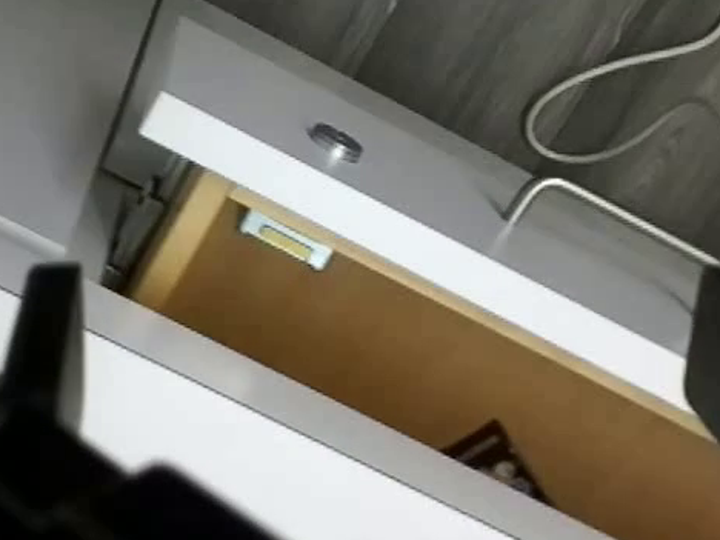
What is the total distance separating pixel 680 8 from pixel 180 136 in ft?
2.998

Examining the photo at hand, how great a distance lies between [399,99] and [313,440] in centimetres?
83.4

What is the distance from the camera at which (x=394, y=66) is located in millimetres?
1185

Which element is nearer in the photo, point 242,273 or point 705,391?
point 705,391

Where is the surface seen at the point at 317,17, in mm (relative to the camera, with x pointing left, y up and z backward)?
(44, 261, -1157)

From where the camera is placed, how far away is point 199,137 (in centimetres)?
40.6

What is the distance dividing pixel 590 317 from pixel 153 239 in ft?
0.577

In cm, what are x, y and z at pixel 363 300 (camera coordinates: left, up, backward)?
(0.0, -1.4, -54.6)

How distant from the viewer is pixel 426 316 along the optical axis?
55.0cm

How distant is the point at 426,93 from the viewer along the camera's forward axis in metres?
1.200

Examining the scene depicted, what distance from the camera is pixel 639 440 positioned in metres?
0.601

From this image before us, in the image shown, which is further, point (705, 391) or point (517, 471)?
point (517, 471)

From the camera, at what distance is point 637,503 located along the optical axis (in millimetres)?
614

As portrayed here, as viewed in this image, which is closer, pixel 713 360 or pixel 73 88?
pixel 713 360

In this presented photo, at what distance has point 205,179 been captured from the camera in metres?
0.429

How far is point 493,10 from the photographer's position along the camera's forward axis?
1.178 m

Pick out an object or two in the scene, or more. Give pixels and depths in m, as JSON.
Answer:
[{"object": "drawer", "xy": [411, 223], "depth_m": 0.430}]

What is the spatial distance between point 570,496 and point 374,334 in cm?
14.0
